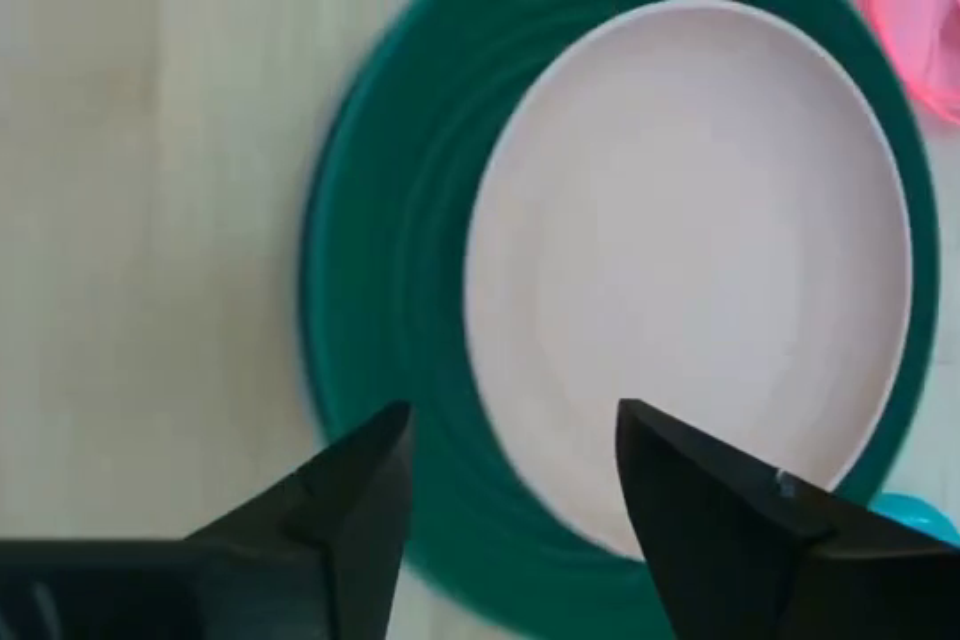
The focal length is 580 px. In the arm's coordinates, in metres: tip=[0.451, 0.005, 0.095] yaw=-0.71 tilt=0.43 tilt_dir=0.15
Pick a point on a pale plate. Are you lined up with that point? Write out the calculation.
Pale plate: at (690, 242)
Going straight down, the gripper lands at: (419, 373)
Gap right in the picture ≈ 0.108 m
Gap up in the picture ≈ 0.046 m
Picture right, in the arm's axes = (cos(yaw), sin(yaw)) = (cos(-0.71), sin(-0.71)) = (0.758, -0.652)
Picture up, in the arm's axes = (-sin(yaw), cos(yaw)) = (0.652, 0.758)
Move = gap right * picture right + gap up * picture up = 0.108 * (0.758, -0.652) + 0.046 * (0.652, 0.758) = (0.112, -0.036) m
Target = tip + move = (0.451, 0.005) + (0.112, -0.036) = (0.563, -0.031) m
Length of the move = sqrt(0.112^2 + (-0.036)^2) = 0.118 m
Lined up (within 0.02 m)? 0.118 >= 0.02, so no
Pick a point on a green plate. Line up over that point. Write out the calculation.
Green plate: at (464, 52)
Going straight down, the gripper lands at: (419, 373)
Gap right in the picture ≈ 0.013 m
Gap up in the picture ≈ 0.103 m
Picture right, in the arm's axes = (cos(yaw), sin(yaw)) = (cos(-0.71), sin(-0.71)) = (0.758, -0.652)
Picture up, in the arm's axes = (-sin(yaw), cos(yaw)) = (0.652, 0.758)
Move = gap right * picture right + gap up * picture up = 0.013 * (0.758, -0.652) + 0.103 * (0.652, 0.758) = (0.077, 0.070) m
Target = tip + move = (0.451, 0.005) + (0.077, 0.070) = (0.528, 0.075) m
Length of the move = sqrt(0.077^2 + 0.070^2) = 0.104 m
Lined up to begin with (within 0.02 m)? 0.104 >= 0.02, so no
